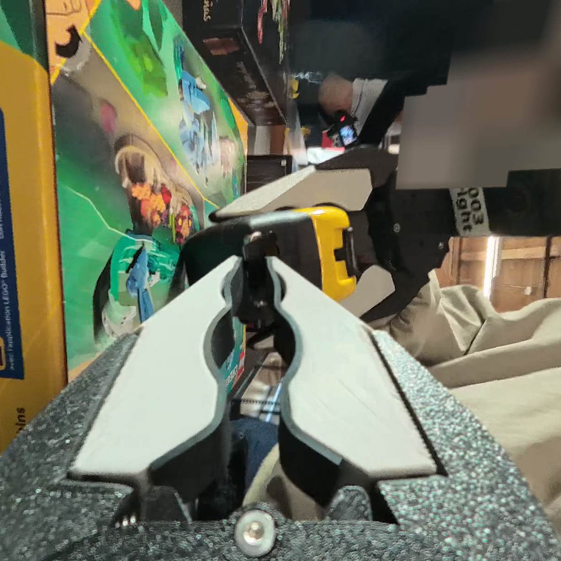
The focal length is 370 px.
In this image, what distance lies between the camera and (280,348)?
0.352ft

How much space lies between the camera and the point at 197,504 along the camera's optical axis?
293mm

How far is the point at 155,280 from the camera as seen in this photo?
17.5 cm

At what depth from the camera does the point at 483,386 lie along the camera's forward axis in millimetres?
342

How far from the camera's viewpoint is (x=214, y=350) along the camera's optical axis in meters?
0.092

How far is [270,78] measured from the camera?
1.659ft

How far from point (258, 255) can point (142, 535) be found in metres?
0.113

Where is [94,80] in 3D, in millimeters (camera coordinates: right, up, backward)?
(-66, 70, -129)

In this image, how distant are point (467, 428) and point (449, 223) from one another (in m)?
0.212

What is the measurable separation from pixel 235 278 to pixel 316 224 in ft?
0.220

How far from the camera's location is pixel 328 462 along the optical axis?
0.066 meters

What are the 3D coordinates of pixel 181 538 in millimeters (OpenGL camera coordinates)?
(-14, -36, -49)

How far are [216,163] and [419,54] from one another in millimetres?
802

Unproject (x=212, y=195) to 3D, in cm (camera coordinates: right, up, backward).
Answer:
(-4.9, 5.8, -25.7)

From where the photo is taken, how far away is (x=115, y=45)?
14.1 cm

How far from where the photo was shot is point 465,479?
0.063 meters
